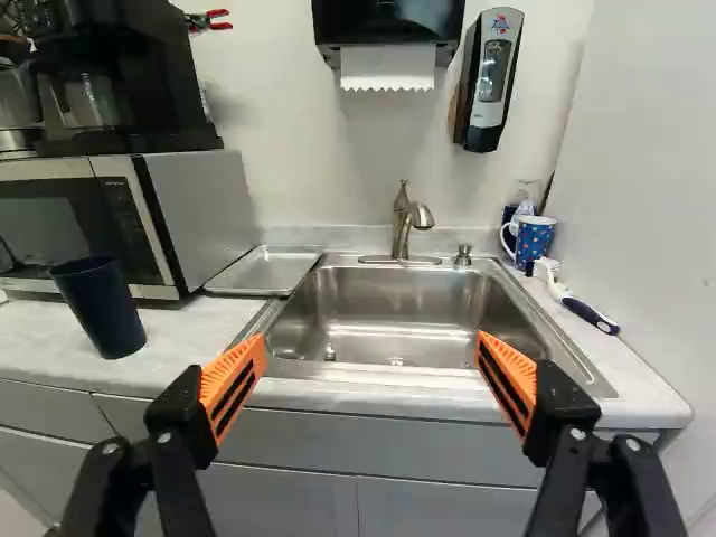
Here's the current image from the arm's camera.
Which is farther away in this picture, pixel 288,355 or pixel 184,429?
Pixel 288,355
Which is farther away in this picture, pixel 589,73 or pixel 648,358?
Pixel 589,73
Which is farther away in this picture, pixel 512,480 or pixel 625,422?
Pixel 512,480
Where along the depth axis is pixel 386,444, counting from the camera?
0.395 meters
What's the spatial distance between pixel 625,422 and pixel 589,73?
0.709 meters
